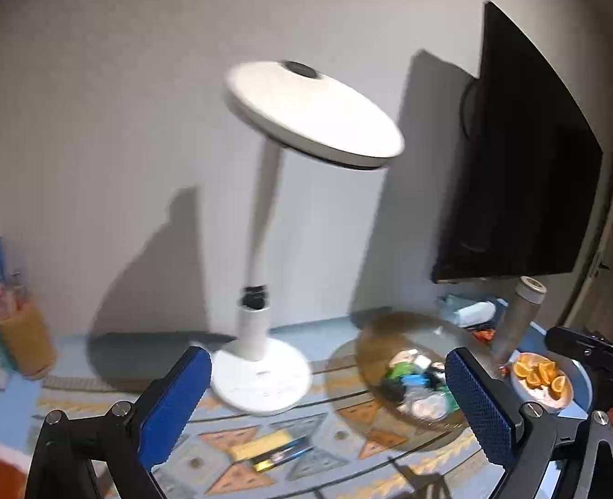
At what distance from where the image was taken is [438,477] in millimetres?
255

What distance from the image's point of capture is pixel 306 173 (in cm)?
41.6

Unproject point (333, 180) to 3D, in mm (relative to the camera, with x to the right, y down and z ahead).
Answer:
(41, -109, 434)

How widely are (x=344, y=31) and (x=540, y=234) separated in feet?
2.124

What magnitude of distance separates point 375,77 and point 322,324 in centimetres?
45.7

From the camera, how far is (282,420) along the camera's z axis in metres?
0.341

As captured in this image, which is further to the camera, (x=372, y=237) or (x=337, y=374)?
(x=372, y=237)

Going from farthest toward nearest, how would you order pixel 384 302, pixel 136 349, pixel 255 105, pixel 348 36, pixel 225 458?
pixel 384 302 > pixel 136 349 > pixel 348 36 > pixel 225 458 > pixel 255 105

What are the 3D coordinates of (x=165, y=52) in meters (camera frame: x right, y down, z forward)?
(-0.192, -0.266, 0.274)

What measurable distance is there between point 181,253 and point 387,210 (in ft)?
1.170

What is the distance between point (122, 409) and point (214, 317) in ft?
1.377

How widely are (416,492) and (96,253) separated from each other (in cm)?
56.1

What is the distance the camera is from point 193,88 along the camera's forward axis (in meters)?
0.312

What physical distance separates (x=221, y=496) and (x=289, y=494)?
8.1cm

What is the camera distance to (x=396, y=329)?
49.9 centimetres

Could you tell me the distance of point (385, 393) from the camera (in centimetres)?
39.3

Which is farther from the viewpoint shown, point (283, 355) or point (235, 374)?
point (283, 355)

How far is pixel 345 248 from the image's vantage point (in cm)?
49.5

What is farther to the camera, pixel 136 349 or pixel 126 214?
pixel 136 349

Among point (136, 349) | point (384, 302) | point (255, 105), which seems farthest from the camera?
point (384, 302)

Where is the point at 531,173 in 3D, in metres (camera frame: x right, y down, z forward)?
(0.469, -0.170, 0.440)

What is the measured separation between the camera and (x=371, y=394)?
1.105 ft

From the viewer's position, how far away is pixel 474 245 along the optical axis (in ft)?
1.495
